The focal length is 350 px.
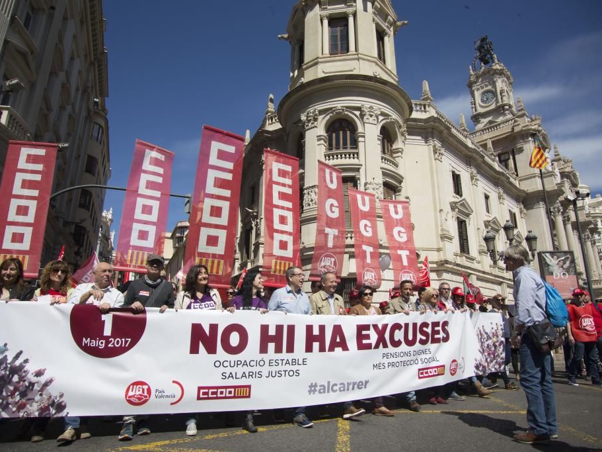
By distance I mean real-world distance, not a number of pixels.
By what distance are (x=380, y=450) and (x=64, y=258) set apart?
799 inches

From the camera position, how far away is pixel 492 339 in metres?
7.00

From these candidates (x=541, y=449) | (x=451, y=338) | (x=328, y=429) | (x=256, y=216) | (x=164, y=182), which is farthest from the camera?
(x=256, y=216)

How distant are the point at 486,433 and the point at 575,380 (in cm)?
565

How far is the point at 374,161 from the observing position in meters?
19.0

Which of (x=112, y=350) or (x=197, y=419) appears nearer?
(x=112, y=350)

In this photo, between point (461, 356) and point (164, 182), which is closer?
point (461, 356)

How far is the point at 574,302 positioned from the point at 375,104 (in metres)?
14.9

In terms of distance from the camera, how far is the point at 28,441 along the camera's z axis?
12.1 feet

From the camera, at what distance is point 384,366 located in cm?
522

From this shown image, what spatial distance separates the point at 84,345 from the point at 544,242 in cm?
3999

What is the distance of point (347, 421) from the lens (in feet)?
15.3

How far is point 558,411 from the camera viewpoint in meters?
5.23

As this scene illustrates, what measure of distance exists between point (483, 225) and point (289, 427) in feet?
89.6

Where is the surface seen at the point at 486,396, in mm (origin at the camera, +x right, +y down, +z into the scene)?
(3392, 3113, 6330)

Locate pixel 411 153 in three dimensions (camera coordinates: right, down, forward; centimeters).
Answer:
(735, -480, 2313)

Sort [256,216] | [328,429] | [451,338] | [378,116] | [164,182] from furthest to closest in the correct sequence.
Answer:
[256,216]
[378,116]
[164,182]
[451,338]
[328,429]

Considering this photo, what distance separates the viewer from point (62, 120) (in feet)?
57.6

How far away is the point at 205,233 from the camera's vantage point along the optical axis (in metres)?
7.49

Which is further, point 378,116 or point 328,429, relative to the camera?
point 378,116

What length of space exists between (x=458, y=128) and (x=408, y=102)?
8539 millimetres

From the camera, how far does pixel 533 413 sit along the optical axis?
12.5ft

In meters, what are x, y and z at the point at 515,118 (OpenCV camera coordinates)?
(22.59, -11.26, 36.41)
